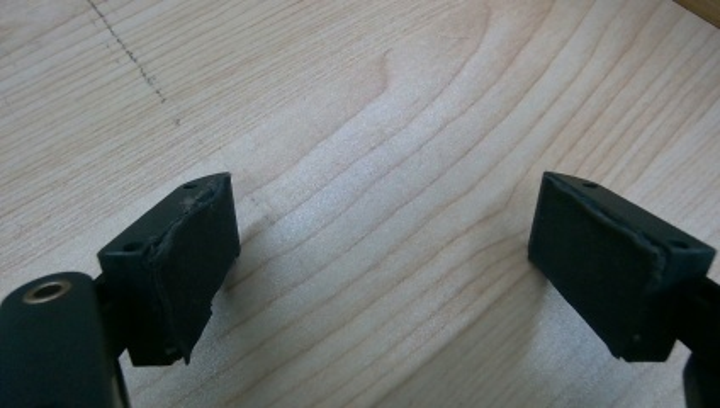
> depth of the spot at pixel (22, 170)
Approx. 109 millimeters.
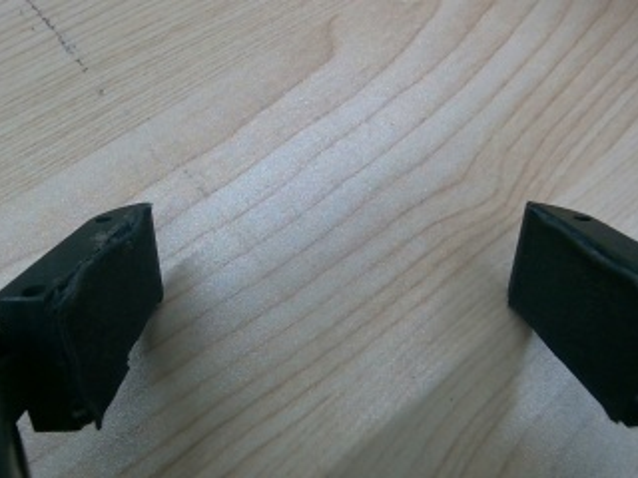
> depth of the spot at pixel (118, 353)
Approx. 72 millimeters.
